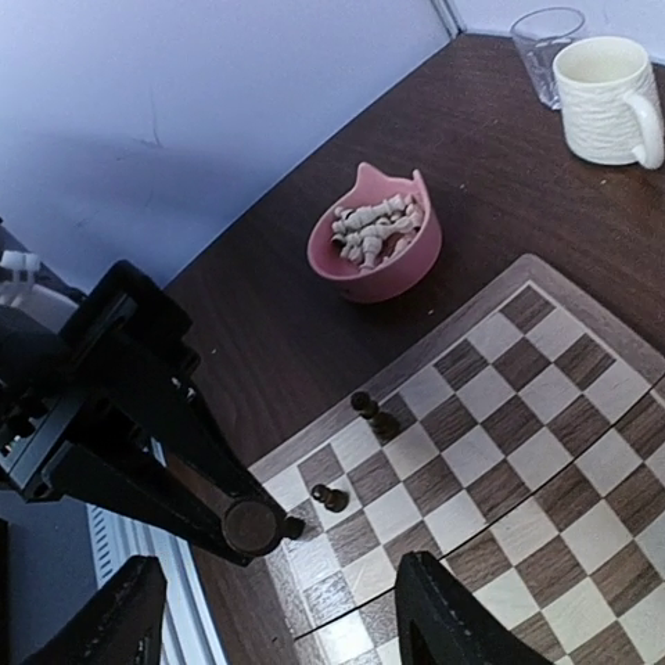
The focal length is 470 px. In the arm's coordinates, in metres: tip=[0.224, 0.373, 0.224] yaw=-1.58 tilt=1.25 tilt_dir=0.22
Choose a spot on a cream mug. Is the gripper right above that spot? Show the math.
Cream mug: pixel (613, 118)
Going straight down, the gripper lands at: (473, 627)
Gap right in the image ≈ 0.238 m
Gap up in the image ≈ 0.300 m
Image right, in the arm's axes = (cos(yaw), sin(yaw)) = (cos(-1.58), sin(-1.58)) = (-0.009, -1.000)
Image up, in the arm's axes = (-sin(yaw), cos(yaw)) = (1.000, -0.009)
Move = gap right · image right + gap up · image up = 0.238 · (-0.009, -1.000) + 0.300 · (1.000, -0.009) = (0.298, -0.241) m
Target = tip + move = (0.224, 0.373) + (0.298, -0.241) = (0.522, 0.132) m
Length of the move = √(0.298² + (-0.241)²) = 0.383 m
Lined up (within 0.02 m)? 0.383 ≥ 0.02, so no
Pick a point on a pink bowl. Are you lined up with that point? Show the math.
Pink bowl: pixel (374, 284)
Going straight down, the gripper lands at: (473, 627)
Gap right in the image ≈ -0.017 m
Gap up in the image ≈ 0.276 m
Image right, in the arm's axes = (cos(yaw), sin(yaw)) = (cos(-1.58), sin(-1.58)) = (-0.009, -1.000)
Image up, in the arm's axes = (-sin(yaw), cos(yaw)) = (1.000, -0.009)
Move = gap right · image right + gap up · image up = -0.017 · (-0.009, -1.000) + 0.276 · (1.000, -0.009) = (0.276, 0.015) m
Target = tip + move = (0.224, 0.373) + (0.276, 0.015) = (0.500, 0.388) m
Length of the move = √(0.276² + 0.015²) = 0.276 m
Lined up (within 0.02 m)? 0.276 ≥ 0.02, so no
